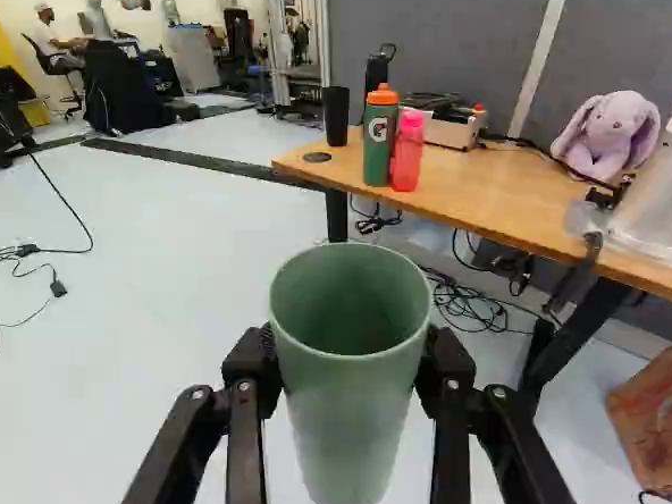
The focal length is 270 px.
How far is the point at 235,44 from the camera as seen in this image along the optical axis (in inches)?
190.75

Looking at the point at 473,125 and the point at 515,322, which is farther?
the point at 515,322

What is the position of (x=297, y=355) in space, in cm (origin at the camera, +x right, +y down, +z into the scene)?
(-1.4, 3.9, 10.0)

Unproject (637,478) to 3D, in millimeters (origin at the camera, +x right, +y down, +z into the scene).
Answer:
(848, 636, 636)

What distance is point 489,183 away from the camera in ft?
2.209

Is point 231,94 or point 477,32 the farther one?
point 231,94

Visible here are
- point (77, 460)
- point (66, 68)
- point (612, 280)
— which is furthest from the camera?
point (66, 68)

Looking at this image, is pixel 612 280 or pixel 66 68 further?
pixel 66 68

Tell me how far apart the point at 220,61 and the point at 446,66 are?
588.9 cm

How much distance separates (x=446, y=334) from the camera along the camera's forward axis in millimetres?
138

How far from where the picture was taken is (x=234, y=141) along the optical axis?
3.069 m

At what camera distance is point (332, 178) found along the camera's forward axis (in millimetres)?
690

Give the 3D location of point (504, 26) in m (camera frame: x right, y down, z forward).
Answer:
(0.508, -0.678, 0.806)

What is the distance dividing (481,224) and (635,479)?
2.931 ft

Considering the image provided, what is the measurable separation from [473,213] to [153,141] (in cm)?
365.6

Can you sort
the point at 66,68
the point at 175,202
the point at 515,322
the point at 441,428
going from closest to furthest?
the point at 441,428, the point at 515,322, the point at 175,202, the point at 66,68

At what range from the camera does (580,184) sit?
0.650m

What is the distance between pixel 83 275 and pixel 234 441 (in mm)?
1783

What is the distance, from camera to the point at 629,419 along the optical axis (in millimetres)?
716

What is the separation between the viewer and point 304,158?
2.545 feet

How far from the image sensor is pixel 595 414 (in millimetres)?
784

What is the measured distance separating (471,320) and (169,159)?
290.5cm

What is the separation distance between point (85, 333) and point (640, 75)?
204.0 cm
